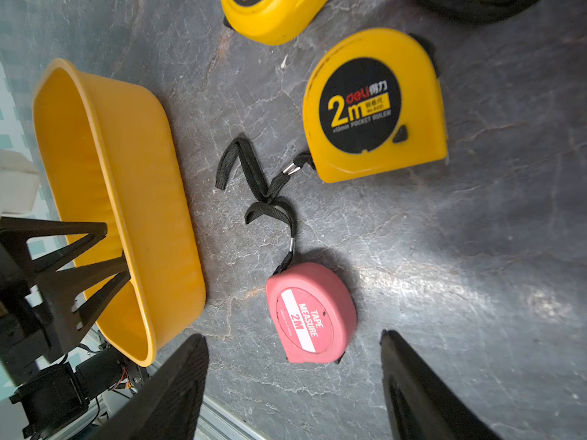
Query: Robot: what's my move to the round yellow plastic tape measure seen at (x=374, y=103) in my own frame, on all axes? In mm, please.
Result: 33 mm right, 80 mm up and 46 mm forward
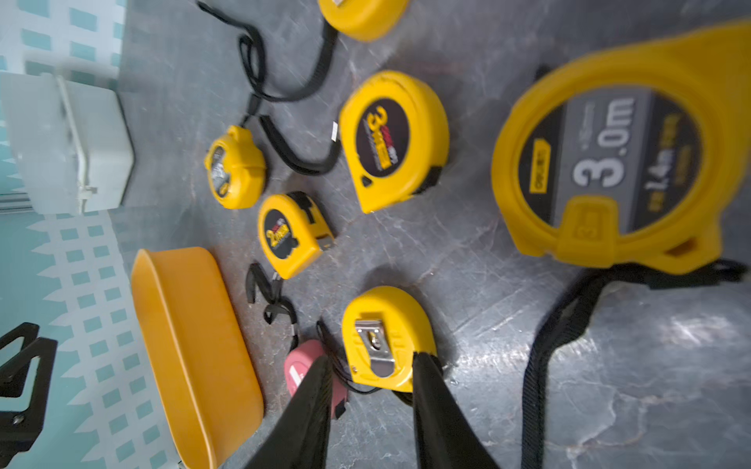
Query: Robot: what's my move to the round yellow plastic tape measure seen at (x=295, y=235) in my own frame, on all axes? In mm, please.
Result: 53 mm left, 2 mm up and 97 mm forward
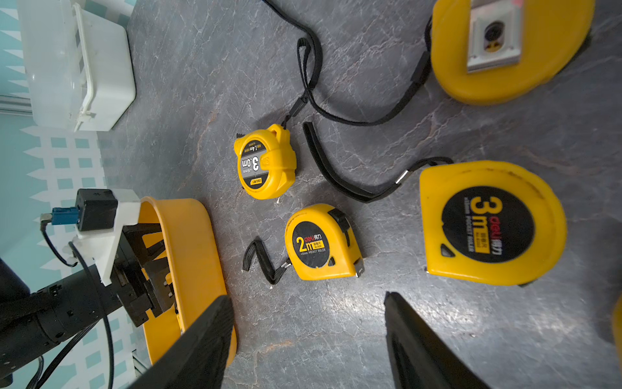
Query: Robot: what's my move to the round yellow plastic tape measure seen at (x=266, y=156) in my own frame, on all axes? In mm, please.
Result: 35 mm left, 29 mm up and 111 mm forward
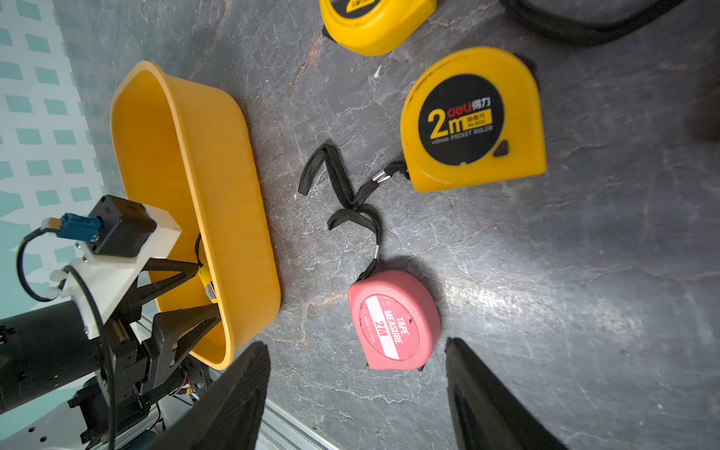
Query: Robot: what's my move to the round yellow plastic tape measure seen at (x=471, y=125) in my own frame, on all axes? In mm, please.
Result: 49 mm right, 72 mm up and 51 mm forward
